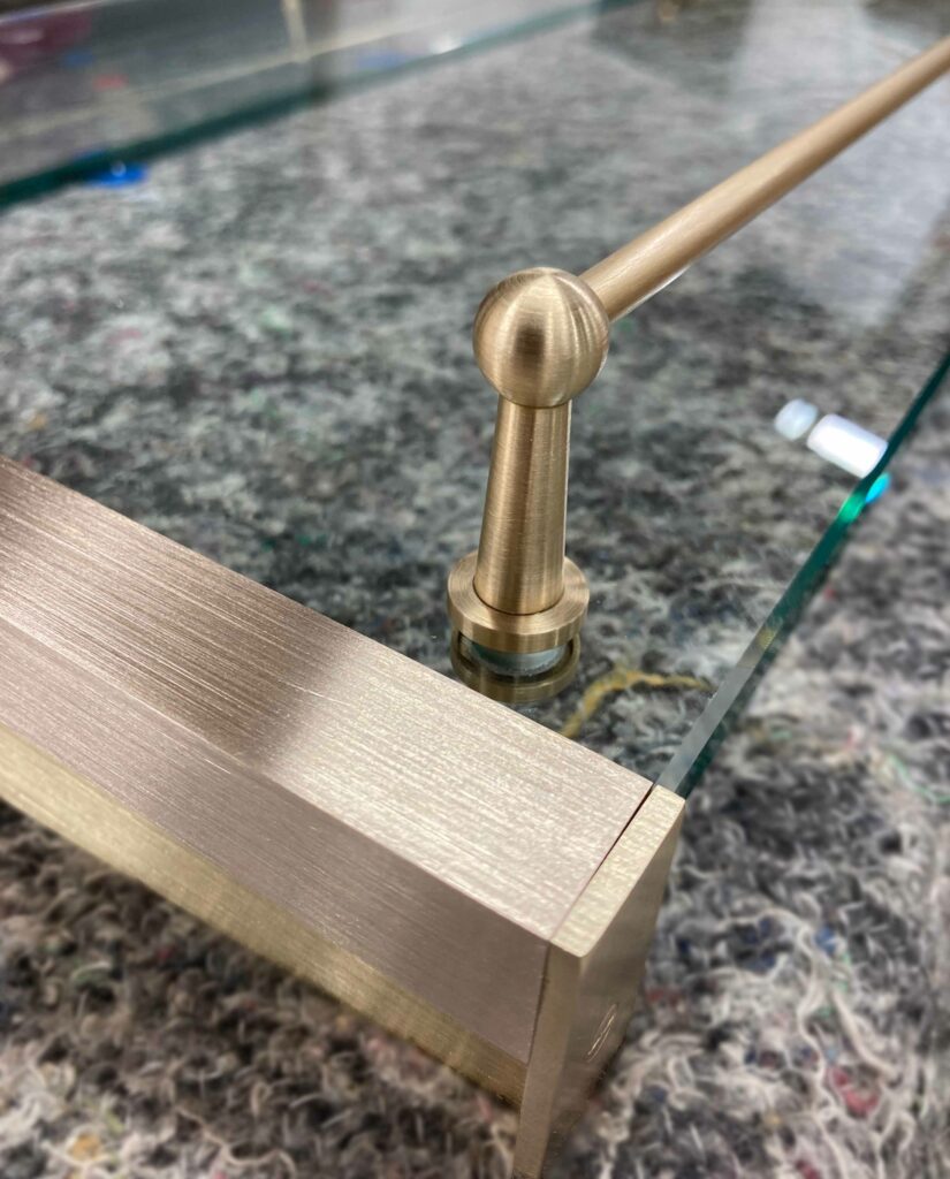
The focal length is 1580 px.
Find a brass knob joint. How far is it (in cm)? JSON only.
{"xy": [526, 491], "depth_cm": 18.4}
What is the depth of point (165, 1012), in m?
0.238
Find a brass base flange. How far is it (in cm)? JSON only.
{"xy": [516, 624], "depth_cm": 19.6}
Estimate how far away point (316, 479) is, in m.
0.239
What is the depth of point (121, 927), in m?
0.249
